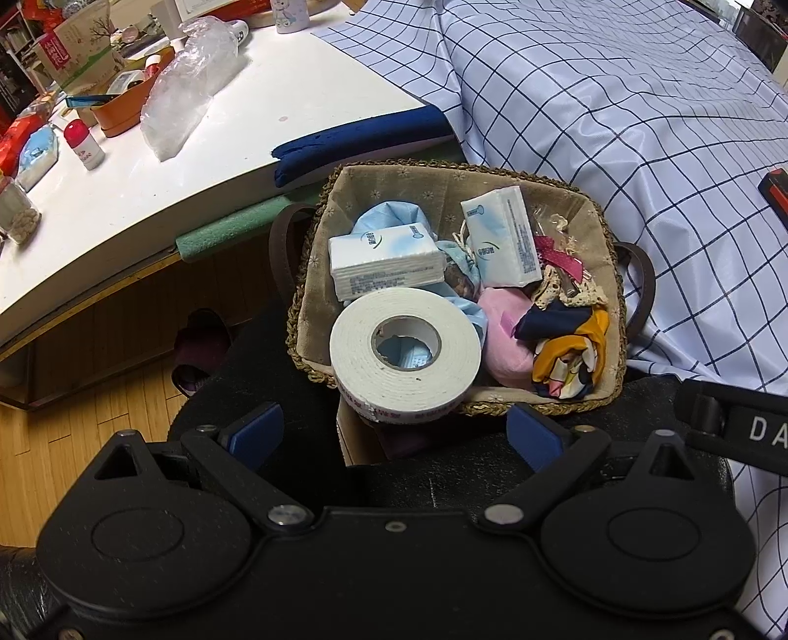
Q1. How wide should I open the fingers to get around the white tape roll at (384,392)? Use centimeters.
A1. 8.7cm.

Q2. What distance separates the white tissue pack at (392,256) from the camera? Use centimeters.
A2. 23.5cm.

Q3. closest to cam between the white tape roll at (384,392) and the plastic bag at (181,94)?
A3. The white tape roll.

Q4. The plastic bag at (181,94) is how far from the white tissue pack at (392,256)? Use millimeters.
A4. 412mm.

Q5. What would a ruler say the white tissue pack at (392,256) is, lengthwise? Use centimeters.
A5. 7.1cm.

